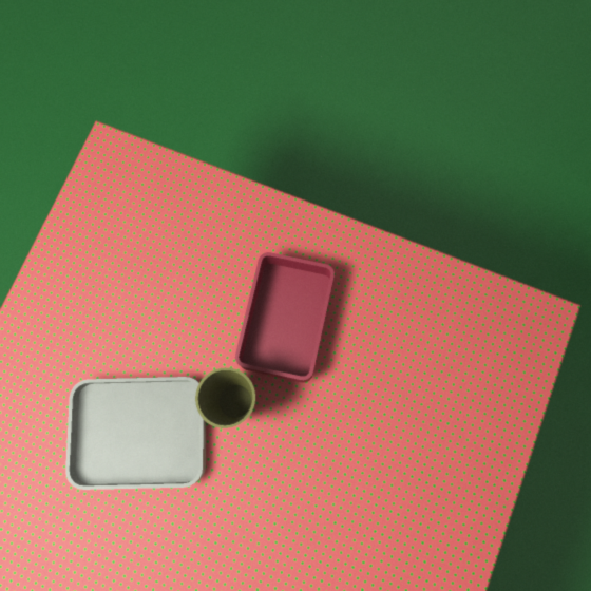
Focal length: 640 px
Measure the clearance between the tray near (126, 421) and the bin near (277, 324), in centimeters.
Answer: about 5.3 centimetres
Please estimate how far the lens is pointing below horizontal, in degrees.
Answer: about 78 deg
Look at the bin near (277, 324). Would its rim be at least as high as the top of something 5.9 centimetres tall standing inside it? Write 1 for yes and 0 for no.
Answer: 0
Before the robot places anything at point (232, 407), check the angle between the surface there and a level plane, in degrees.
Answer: about 0 deg
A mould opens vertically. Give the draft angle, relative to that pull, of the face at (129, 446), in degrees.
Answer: about 90 deg
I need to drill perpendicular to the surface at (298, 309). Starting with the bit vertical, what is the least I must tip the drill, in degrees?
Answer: about 0 deg
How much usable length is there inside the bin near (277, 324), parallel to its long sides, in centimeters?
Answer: about 13.7 centimetres
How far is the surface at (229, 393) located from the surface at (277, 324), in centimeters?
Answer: about 10.5 centimetres
